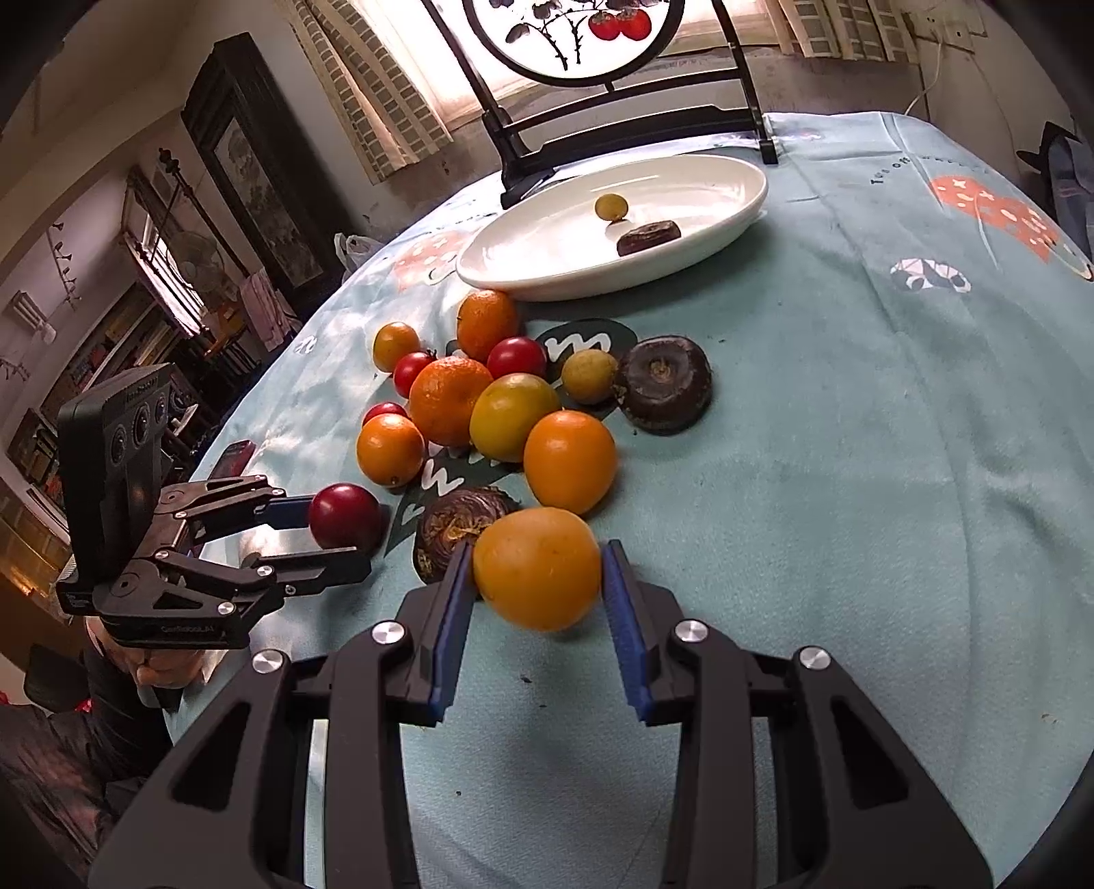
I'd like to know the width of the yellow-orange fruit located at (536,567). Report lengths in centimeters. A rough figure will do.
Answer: 4 centimeters.
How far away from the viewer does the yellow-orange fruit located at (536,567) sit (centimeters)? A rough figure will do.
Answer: 11 centimeters.
